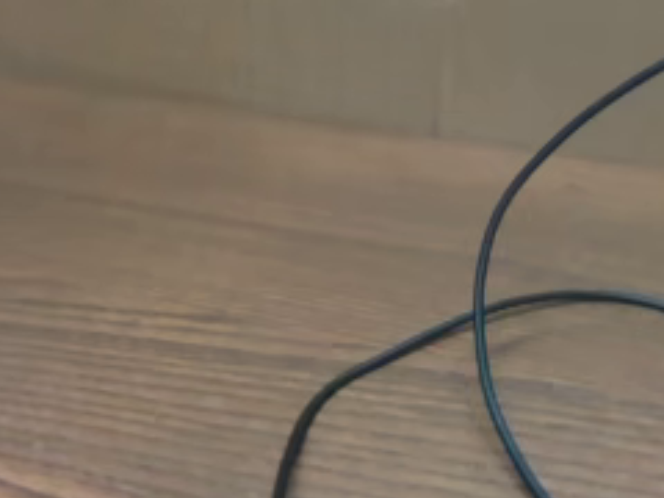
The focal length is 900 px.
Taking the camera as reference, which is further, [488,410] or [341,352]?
[341,352]

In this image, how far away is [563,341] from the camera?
1.415 ft

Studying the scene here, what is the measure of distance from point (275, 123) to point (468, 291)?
0.853ft

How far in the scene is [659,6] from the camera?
0.55m

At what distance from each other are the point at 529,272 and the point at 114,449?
0.765ft

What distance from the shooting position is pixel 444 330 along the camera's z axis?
43.9 centimetres

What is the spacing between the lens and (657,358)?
41.9 cm

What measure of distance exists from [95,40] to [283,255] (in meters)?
0.33

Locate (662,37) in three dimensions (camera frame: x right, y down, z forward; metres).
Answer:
(0.215, -0.137, 0.557)

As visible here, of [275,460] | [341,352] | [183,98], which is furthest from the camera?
[183,98]

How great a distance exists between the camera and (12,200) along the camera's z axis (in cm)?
57.0

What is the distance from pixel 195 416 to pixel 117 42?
16.79 inches

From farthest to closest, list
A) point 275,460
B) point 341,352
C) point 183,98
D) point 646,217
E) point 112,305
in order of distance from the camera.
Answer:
point 183,98, point 646,217, point 112,305, point 341,352, point 275,460

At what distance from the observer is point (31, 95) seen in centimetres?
73.2

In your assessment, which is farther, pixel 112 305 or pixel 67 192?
pixel 67 192

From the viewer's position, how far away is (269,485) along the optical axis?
0.36 meters

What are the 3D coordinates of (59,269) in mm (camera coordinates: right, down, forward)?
(-145, 10, 500)

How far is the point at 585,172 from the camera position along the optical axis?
1.952 ft

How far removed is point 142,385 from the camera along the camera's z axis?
0.41 metres

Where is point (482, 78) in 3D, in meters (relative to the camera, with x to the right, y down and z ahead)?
(0.107, -0.120, 0.618)

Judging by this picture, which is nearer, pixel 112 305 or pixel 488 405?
pixel 488 405

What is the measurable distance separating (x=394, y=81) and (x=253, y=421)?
0.33 meters

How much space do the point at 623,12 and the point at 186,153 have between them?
31.0cm
